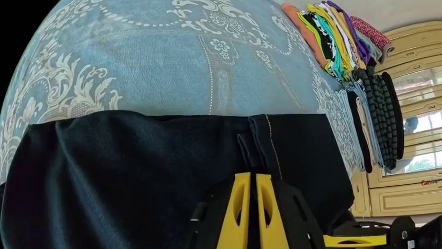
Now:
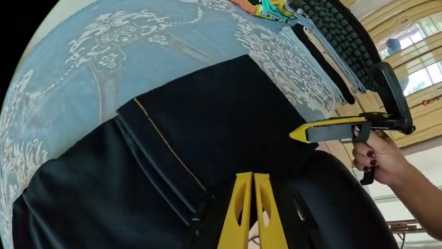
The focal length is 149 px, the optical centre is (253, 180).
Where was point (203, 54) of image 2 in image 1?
[294, 96]
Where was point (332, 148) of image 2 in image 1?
hidden
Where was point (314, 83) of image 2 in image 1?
[349, 147]
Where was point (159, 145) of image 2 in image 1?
[276, 171]
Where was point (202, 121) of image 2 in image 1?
[300, 163]
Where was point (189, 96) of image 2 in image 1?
[296, 137]
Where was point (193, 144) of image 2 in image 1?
[294, 180]
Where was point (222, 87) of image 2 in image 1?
[312, 139]
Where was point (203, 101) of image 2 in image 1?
[302, 146]
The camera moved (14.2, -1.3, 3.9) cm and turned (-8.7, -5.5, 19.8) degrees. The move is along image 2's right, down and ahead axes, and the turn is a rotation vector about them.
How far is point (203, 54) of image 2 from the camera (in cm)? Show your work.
In image 1: (294, 96)
Lens distortion: too large to triangulate
Estimated depth ≈ 22.2 cm
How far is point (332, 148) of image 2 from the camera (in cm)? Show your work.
In image 1: hidden, so can't triangulate
Estimated depth ≈ 134.6 cm
